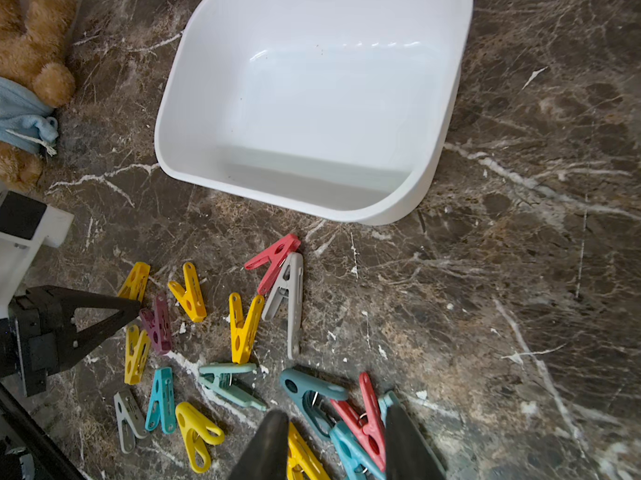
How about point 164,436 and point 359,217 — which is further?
point 164,436

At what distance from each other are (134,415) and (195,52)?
336 millimetres

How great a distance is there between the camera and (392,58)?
0.252m

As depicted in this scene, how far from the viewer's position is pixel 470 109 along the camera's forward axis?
222mm

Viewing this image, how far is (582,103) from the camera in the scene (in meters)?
0.190

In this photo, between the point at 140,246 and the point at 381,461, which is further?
the point at 140,246

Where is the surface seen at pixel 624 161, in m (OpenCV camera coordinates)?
(0.178, -0.042, 0.175)

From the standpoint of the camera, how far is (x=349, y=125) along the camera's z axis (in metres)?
0.263

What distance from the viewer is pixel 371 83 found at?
25.9 centimetres

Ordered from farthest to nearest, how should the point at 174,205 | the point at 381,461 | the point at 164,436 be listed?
the point at 174,205 → the point at 164,436 → the point at 381,461

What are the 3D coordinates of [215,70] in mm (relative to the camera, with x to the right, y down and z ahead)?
(-100, -152, 312)

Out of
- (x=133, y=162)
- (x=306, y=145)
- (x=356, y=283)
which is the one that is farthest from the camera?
(x=133, y=162)

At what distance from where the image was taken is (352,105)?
0.264 metres

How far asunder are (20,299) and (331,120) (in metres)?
0.298

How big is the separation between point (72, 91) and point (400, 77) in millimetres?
526

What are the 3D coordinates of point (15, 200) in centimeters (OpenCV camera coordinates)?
(-24.2, -2.9, 26.1)

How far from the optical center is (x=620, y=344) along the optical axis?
16.2 centimetres

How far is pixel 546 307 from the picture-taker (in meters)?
0.181

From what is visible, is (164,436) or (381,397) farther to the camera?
(164,436)

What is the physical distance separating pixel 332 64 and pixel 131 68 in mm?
326

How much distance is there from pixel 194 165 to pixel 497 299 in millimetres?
271

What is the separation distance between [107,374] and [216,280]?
186 mm

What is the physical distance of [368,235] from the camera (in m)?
0.243
